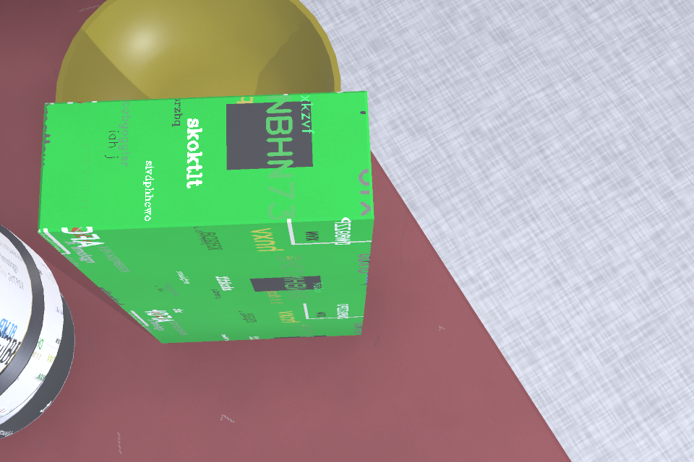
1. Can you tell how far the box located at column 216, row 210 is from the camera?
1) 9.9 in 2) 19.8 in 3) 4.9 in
1)
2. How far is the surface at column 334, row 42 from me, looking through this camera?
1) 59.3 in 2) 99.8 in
1)
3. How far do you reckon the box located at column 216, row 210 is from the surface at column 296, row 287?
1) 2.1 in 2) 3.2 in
2)
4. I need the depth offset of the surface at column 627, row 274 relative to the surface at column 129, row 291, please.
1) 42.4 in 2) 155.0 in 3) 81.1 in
1)
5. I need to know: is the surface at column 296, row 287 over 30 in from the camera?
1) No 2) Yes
1)
